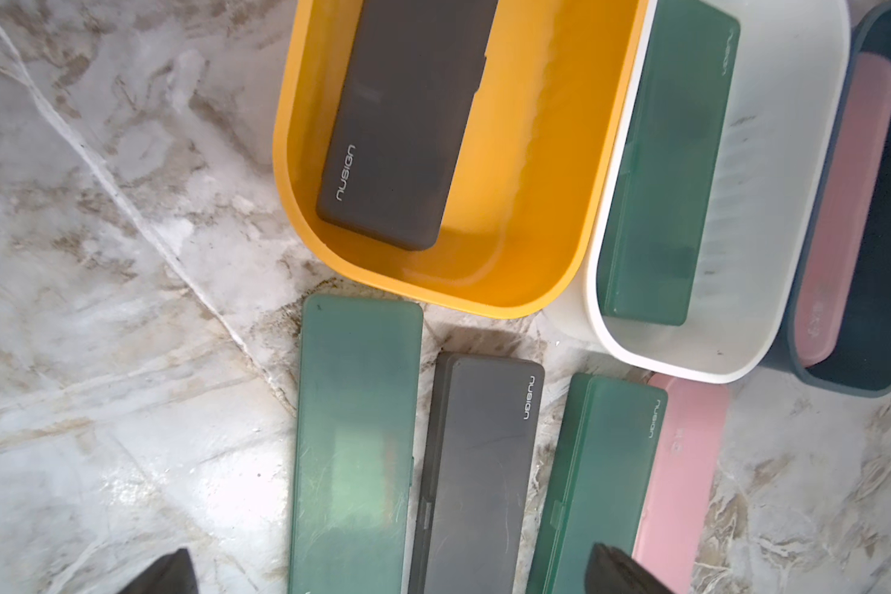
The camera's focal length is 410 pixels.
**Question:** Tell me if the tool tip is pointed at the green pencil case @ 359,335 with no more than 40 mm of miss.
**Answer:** yes

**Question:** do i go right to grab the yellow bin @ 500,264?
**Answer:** yes

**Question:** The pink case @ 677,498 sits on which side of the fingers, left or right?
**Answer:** right

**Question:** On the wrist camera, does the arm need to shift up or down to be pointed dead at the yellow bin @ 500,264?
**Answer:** up

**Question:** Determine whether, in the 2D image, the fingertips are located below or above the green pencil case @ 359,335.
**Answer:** below

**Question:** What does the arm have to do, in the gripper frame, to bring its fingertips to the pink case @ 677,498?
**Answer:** 228 mm to the right, 164 mm down, 173 mm forward

